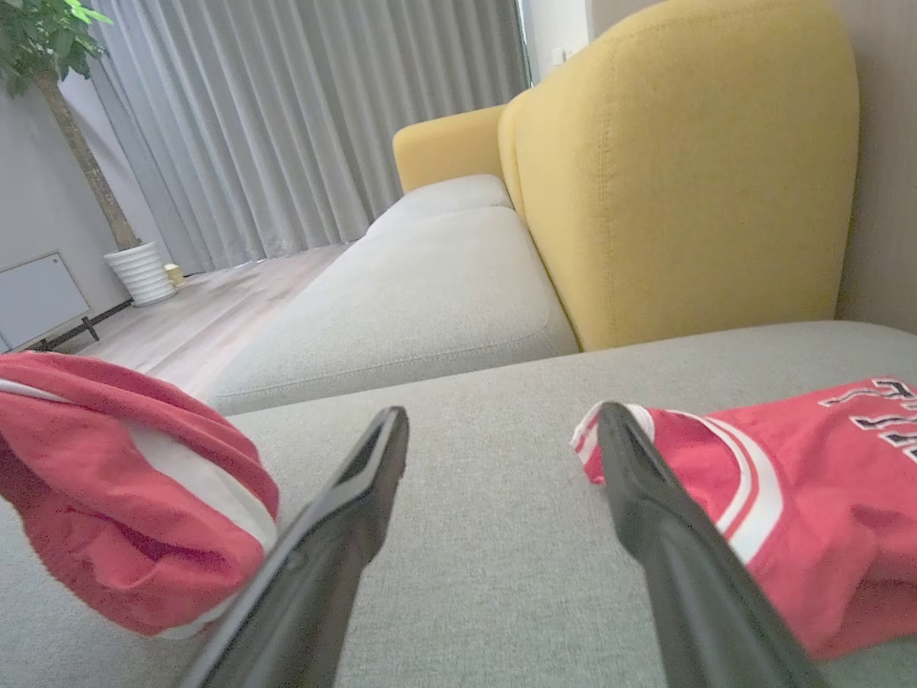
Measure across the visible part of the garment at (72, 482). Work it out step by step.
True size ~ 9.3 cm
Edge pixels: (37, 552), (131, 371)
Size in the image = sqrt((131 - 37)**2 + (552 - 371)**2) = 204 px
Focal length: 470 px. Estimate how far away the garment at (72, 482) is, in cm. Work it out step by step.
Depth = focal length * true size / size in the image = 470 * 9.3 / 204 = 21.4 cm
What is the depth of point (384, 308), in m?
0.763
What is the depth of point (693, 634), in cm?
6.2
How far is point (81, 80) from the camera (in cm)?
307.3
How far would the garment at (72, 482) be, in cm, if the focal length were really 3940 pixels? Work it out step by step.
Depth = focal length * true size / size in the image = 3940 * 9.3 / 204 = 179.6 cm
